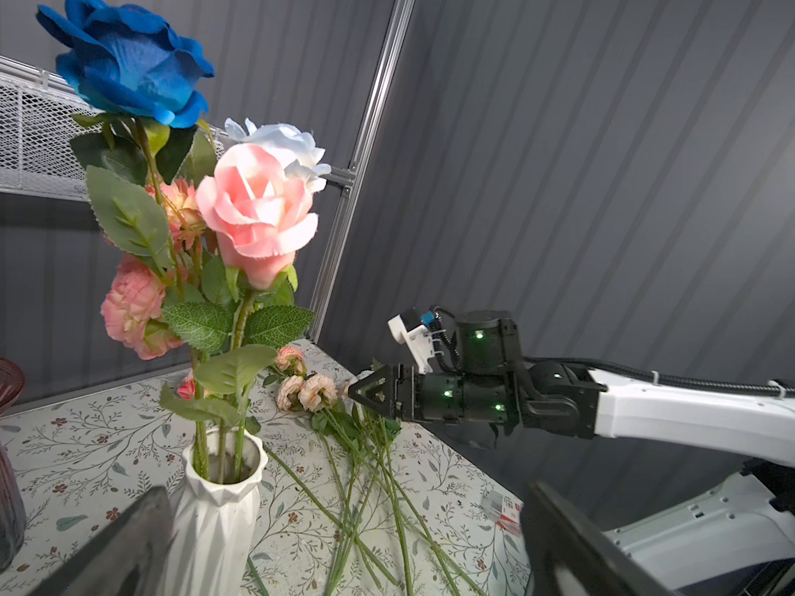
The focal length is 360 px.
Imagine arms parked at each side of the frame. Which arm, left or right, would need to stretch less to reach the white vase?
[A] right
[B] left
[B] left
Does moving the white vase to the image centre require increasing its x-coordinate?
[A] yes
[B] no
[A] yes
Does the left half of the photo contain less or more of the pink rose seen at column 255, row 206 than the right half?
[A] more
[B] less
[A] more
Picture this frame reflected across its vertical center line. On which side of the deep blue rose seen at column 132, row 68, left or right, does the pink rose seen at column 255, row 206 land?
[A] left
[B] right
[A] left
